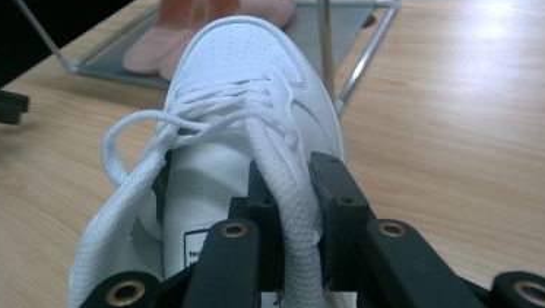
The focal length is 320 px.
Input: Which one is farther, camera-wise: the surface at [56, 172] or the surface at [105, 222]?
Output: the surface at [56, 172]
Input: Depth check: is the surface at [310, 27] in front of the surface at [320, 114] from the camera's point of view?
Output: no
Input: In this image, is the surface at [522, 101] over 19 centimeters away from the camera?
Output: yes
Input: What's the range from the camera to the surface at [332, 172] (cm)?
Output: 9.2 centimeters
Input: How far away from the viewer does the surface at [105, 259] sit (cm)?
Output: 8.1 centimeters
